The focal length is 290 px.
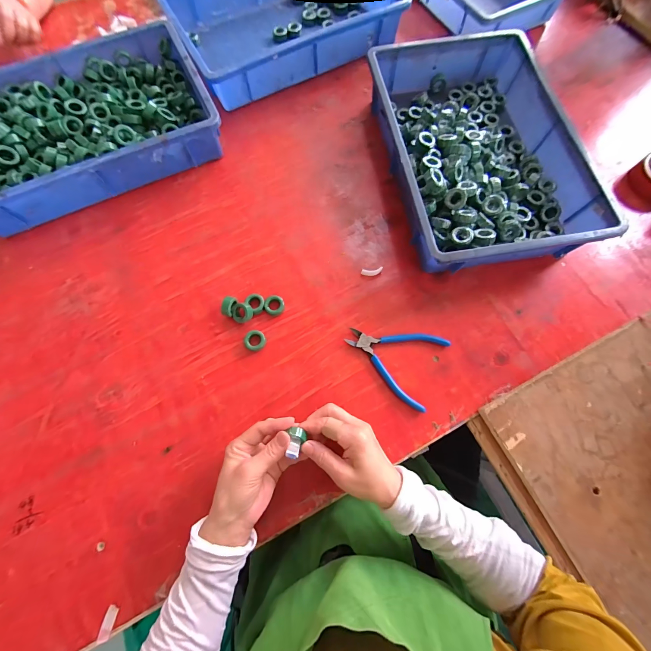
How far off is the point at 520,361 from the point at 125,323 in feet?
1.983

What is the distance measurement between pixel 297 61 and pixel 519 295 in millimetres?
589

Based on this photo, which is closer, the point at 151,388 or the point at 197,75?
the point at 151,388

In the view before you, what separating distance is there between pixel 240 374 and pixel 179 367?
0.301 ft

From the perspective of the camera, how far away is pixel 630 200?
52.4 centimetres

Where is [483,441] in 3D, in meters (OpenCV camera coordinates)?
(0.225, 0.166, 0.414)

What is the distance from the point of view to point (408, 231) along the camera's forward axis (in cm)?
50.2

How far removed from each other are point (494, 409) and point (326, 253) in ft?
1.121

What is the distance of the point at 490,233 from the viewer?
427 mm

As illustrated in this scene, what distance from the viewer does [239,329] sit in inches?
17.52

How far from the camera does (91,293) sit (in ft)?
1.530

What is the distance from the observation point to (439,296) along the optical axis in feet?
1.531

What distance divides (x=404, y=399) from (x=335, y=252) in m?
0.256

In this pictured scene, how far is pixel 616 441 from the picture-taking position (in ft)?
1.289

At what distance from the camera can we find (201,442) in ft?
1.322

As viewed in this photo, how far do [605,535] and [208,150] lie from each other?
32.31 inches

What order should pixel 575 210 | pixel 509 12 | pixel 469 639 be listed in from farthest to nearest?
pixel 509 12 > pixel 575 210 > pixel 469 639

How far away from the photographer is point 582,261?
48.1 cm

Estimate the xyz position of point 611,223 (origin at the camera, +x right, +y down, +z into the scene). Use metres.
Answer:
(0.420, -0.150, 0.425)

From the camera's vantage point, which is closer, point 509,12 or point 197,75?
point 197,75

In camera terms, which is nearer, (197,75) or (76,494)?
(76,494)

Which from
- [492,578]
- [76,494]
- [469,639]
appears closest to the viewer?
[469,639]

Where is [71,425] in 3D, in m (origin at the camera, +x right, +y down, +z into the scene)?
(-0.359, 0.141, 0.410)
